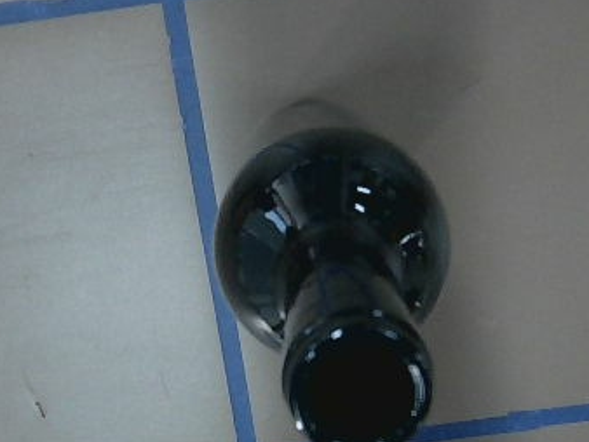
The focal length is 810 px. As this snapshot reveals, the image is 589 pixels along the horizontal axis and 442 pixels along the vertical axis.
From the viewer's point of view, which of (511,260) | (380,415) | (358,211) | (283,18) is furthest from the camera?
(511,260)

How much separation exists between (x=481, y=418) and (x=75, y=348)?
212 mm

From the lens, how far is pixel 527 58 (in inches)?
14.78

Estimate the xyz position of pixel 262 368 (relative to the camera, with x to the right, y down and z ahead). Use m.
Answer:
(-0.016, 0.075, 0.409)

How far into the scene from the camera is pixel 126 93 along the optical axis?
1.242 feet

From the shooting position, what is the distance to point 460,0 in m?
0.370

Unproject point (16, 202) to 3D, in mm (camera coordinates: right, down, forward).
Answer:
(-133, -9, 390)

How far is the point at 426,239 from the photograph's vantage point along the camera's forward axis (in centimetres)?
23.3

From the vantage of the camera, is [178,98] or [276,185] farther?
[178,98]

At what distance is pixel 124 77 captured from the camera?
377 mm

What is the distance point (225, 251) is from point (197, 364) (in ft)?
0.595

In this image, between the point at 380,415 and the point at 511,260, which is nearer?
the point at 380,415

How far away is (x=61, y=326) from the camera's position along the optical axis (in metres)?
0.404

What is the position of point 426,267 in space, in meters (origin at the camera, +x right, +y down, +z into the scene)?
(0.038, 0.013, 0.234)

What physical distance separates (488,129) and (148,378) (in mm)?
209

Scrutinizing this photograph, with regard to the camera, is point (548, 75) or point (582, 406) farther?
point (582, 406)

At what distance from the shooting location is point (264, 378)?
16.15 inches

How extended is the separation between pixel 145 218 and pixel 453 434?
0.194 metres

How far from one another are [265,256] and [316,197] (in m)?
0.022

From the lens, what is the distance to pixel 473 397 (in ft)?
1.355

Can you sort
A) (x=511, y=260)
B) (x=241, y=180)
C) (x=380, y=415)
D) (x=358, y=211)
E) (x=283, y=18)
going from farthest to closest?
(x=511, y=260) > (x=283, y=18) > (x=241, y=180) > (x=358, y=211) > (x=380, y=415)

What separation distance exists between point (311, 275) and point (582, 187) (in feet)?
0.802

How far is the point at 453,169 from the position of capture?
1.269 feet
